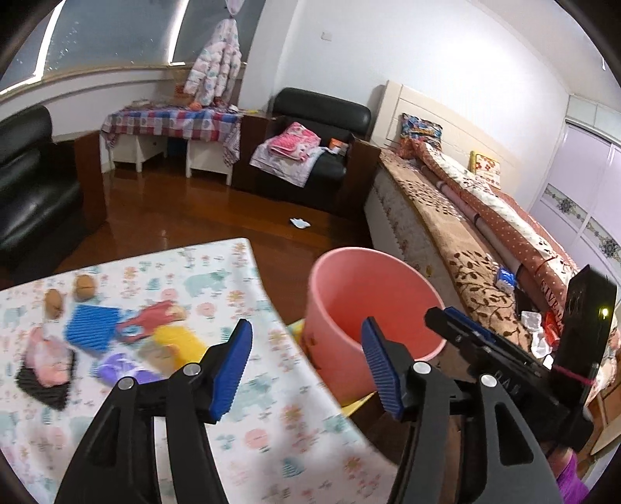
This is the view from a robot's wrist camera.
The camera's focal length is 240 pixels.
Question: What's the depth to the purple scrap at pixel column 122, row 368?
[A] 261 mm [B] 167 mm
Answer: B

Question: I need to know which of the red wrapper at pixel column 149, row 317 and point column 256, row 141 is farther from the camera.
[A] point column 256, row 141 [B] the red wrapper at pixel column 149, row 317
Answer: A

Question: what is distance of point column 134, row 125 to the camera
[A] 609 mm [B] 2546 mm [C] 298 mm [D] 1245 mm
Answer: D

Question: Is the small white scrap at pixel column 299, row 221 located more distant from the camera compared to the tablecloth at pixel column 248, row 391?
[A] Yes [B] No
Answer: A

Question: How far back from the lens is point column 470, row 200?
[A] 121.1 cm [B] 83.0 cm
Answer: B

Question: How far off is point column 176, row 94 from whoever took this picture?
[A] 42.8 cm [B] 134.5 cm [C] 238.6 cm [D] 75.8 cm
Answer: B

